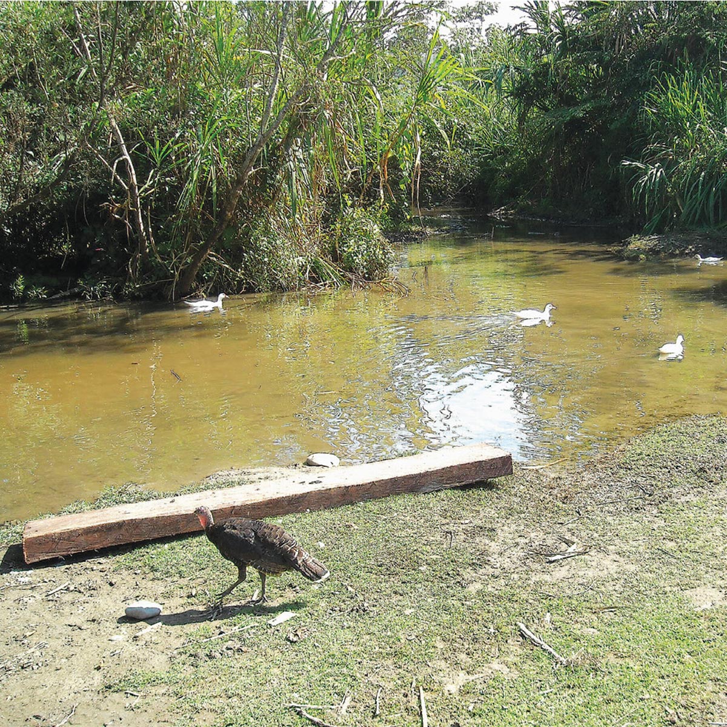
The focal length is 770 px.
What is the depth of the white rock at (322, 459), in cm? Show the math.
Edges: (306, 459), (340, 461)
True size ~ 22.7 cm
Size in pixels = sqrt((340 - 306)**2 + (461 - 459)**2) = 34 px
Distance from the camera = focal length * true size / size in pixels = 770 * 22.7 / 34 = 514.1 cm
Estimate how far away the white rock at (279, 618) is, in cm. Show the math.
Edges: (268, 625), (293, 612)
True size ~ 12.0 cm
Size in pixels = sqrt((293 - 268)**2 + (625 - 612)**2) = 28 px
Distance from the camera = focal length * true size / size in pixels = 770 * 12.0 / 28 = 330.0 cm
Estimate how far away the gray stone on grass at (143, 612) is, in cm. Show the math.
Edges: (124, 612), (162, 609)
True size ~ 16.3 cm
Size in pixels = sqrt((162 - 124)**2 + (612 - 609)**2) = 38 px
Distance from the camera = focal length * true size / size in pixels = 770 * 16.3 / 38 = 330.3 cm
